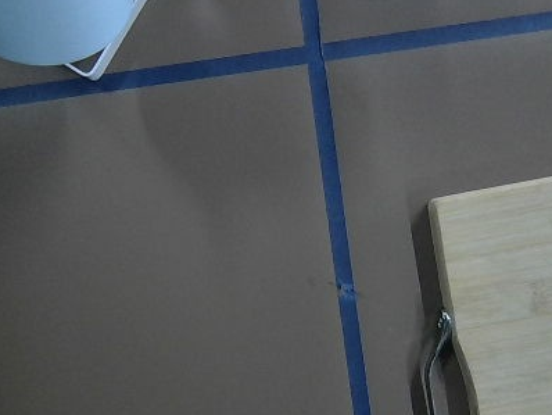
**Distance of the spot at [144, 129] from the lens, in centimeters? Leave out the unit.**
36.6

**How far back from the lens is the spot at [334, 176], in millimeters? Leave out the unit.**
367

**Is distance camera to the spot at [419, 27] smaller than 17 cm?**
no

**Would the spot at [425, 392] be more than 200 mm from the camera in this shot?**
yes

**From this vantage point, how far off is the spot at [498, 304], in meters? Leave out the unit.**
0.355

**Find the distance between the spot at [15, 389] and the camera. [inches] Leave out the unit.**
14.4

